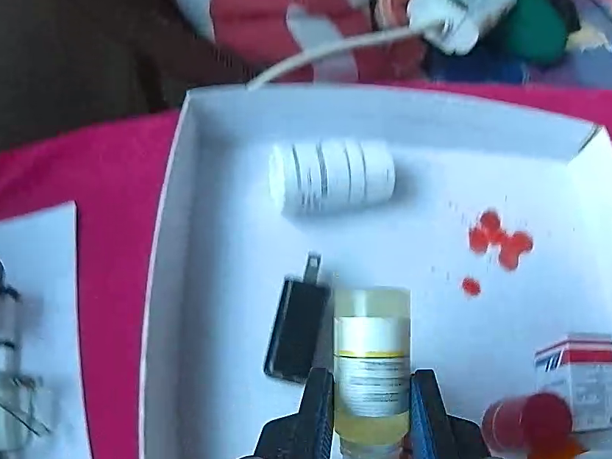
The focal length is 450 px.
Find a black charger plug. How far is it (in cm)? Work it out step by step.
Position in the image: (296, 331)
Edges: (284, 381), (315, 255)
Size in the image = sqrt((315 - 284)**2 + (381 - 255)**2) = 130 px
Physical size ~ 5.9 cm
Depth = focal length * physical size / size in the image = 450 * 5.9 / 130 = 20.4 cm
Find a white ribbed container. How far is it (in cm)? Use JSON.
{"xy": [332, 176], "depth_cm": 21.0}
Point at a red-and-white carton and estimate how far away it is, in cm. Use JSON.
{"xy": [579, 381], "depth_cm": 19.4}
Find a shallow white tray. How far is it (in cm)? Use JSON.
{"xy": [169, 208], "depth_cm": 19.0}
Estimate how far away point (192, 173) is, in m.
0.22
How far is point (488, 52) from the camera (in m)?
0.36
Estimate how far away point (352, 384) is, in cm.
10.8
